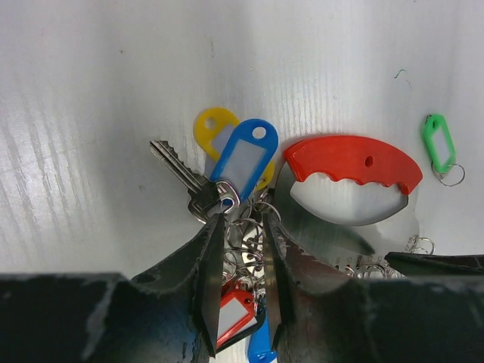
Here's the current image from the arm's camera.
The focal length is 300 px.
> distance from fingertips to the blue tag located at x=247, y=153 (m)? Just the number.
0.033
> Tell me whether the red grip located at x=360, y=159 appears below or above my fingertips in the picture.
above
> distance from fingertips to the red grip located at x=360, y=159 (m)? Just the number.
0.081
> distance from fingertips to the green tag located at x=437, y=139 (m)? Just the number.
0.155
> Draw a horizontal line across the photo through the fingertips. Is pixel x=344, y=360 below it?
yes
